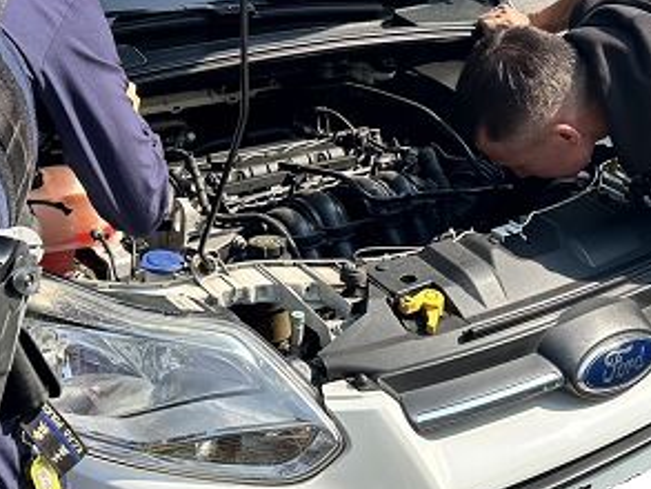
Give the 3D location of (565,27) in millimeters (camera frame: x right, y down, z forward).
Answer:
(510, -460, 2288)

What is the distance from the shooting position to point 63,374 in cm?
160

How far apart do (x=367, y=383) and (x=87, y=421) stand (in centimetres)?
41

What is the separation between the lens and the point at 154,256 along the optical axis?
76.0 inches

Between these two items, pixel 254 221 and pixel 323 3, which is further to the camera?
pixel 323 3

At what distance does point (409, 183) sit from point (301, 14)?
53cm

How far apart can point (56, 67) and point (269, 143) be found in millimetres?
1090

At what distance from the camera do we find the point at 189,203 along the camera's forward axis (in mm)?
2219

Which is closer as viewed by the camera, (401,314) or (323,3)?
(401,314)

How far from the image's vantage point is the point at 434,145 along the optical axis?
260 centimetres

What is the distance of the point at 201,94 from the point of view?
8.05 feet

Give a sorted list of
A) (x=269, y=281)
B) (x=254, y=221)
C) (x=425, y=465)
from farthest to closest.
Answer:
1. (x=254, y=221)
2. (x=269, y=281)
3. (x=425, y=465)

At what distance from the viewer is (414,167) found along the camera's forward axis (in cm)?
248

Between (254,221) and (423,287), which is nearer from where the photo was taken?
(423,287)

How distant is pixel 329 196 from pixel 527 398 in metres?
0.77

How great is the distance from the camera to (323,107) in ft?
8.81

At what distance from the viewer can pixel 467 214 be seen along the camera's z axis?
2.38m

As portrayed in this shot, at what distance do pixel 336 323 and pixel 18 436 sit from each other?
566 millimetres

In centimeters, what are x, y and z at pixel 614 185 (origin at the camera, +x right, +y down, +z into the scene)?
(58, -12, 219)

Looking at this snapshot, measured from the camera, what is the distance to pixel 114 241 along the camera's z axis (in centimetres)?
210

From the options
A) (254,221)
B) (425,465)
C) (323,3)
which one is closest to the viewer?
(425,465)

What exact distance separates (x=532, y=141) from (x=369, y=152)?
2.21ft

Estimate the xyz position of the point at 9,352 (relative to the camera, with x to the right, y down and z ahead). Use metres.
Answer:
(-0.38, 0.13, 1.33)
